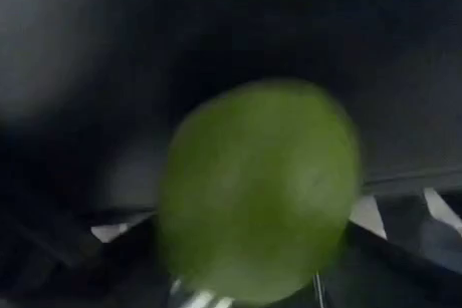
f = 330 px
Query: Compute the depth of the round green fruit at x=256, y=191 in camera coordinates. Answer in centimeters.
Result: 7 centimeters or so.
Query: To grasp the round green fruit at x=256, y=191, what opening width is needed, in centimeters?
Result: About 5 centimeters.
